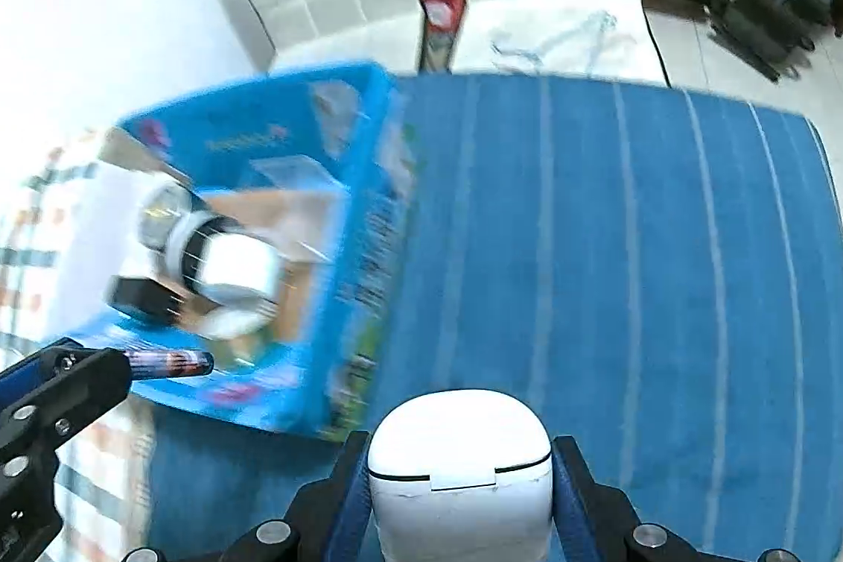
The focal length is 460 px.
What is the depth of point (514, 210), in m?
0.348
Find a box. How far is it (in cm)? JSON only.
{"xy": [375, 239], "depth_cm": 29.8}
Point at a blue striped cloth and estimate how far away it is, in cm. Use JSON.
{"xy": [614, 269], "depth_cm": 32.0}
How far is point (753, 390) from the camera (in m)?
0.277
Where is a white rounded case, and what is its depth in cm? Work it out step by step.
Position in the image: (461, 493)
Edges: (371, 498), (553, 488)
Size in pixels = √((553 − 371)² + (498 − 488)²) = 182 px
True size ≈ 4.2 cm
Distance = focal length × true size ÷ size in pixels = 460 × 4.2 ÷ 182 = 10.6 cm
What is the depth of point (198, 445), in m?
0.354
